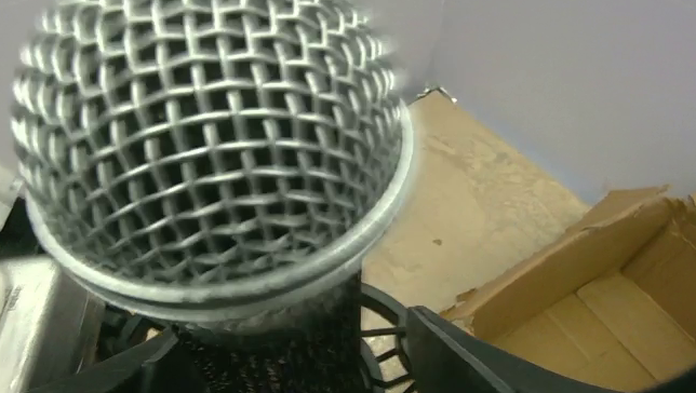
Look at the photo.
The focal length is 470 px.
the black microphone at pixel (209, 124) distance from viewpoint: 7.9 centimetres
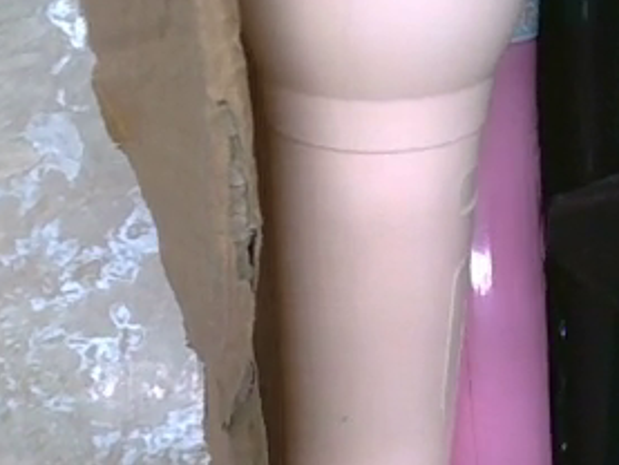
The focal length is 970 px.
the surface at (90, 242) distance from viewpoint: 29.7 centimetres
